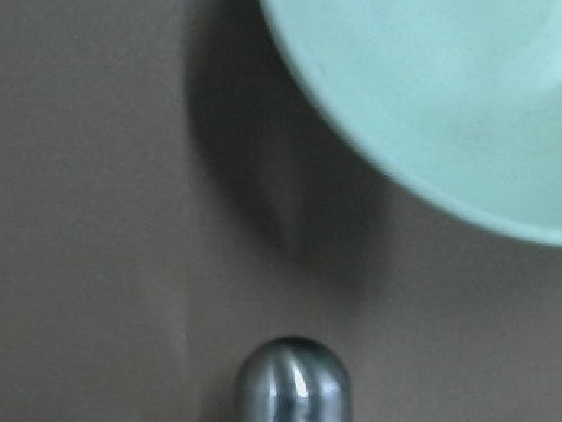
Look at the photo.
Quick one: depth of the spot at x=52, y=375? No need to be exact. Around 17 cm.
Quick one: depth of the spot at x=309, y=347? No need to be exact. Around 14 cm.
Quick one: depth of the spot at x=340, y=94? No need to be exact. Around 14 cm.
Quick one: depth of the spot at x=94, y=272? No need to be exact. Around 17 cm.
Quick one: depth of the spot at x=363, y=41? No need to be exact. Around 17 cm.
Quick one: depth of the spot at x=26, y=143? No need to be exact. Around 16 cm.
